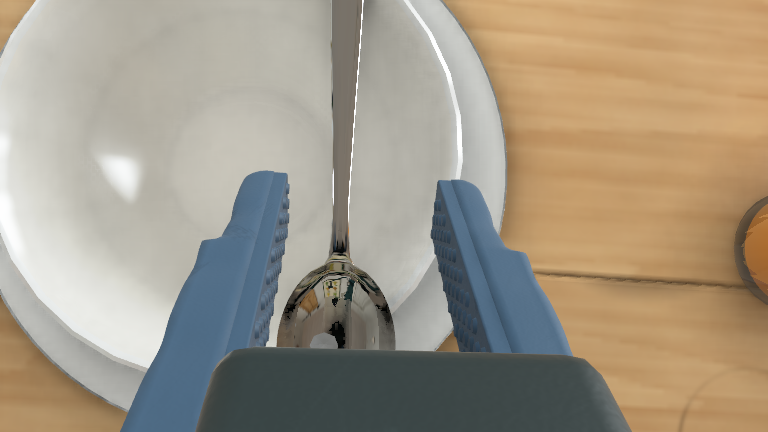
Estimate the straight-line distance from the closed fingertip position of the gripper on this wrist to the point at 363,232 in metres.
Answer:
0.099

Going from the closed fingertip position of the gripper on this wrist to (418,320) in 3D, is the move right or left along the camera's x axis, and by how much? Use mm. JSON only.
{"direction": "right", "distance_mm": 21}

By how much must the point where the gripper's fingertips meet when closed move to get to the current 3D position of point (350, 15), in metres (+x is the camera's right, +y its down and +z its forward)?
(-0.006, -0.069, 0.059)

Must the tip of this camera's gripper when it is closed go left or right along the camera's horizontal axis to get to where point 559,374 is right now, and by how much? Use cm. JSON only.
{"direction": "right", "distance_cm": 2.0}

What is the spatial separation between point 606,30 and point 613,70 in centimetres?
2.0

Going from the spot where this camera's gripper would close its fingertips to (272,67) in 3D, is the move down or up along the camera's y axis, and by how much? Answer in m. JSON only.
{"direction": "up", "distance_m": 0.063}

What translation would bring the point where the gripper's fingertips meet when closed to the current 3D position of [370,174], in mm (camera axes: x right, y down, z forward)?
(0, -15, 105)

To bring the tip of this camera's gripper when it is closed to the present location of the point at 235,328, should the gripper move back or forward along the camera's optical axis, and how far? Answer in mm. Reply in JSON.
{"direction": "back", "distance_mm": 65}

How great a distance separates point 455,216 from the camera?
14.7cm

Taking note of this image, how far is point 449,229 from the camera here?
0.146 m

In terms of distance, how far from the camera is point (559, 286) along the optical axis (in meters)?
0.299

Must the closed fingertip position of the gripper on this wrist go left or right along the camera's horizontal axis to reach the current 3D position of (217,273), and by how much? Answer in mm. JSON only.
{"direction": "left", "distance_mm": 25}

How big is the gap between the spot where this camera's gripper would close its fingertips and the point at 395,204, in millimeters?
93

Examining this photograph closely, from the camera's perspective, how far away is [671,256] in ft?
0.998

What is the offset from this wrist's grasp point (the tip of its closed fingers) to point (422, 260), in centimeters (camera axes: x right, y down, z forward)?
(2.0, 1.9, 5.9)

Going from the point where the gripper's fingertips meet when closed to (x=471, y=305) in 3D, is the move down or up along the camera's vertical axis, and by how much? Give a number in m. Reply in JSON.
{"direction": "down", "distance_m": 0.020}

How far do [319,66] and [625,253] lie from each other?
16.8 cm

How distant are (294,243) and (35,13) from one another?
13.1cm

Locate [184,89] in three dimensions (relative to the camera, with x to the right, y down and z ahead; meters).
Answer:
(-0.088, -0.056, 0.278)

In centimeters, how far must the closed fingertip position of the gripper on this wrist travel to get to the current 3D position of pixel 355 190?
10.8
